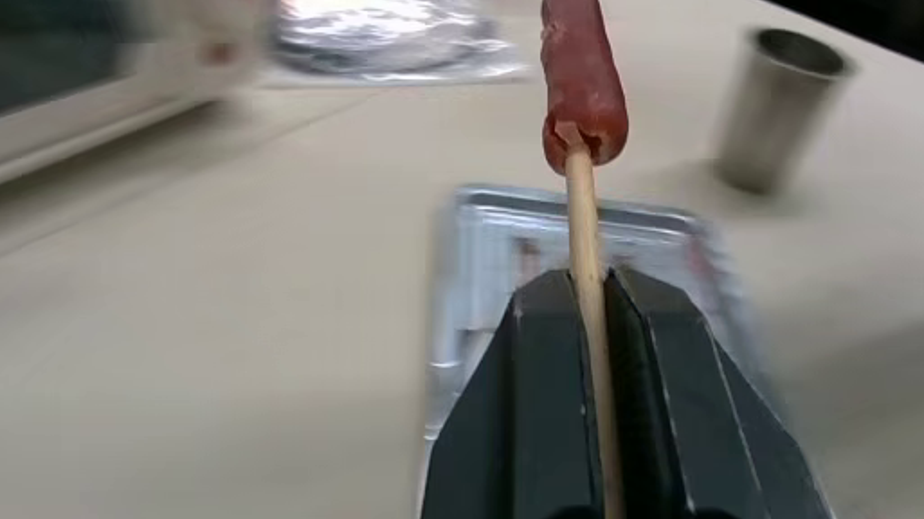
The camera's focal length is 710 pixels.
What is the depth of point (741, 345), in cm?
29.1
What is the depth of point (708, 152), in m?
0.42
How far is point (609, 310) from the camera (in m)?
0.09
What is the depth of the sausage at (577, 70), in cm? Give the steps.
Actual size ≈ 1.4 cm
Edge pixels: (545, 71), (617, 70)
Size in pixels = sqrt((617 - 545)^2 + (71 - 70)^2) = 72 px
Depth = focal length * actual size / size in pixels = 710 * 1.4 / 72 = 13.8 cm
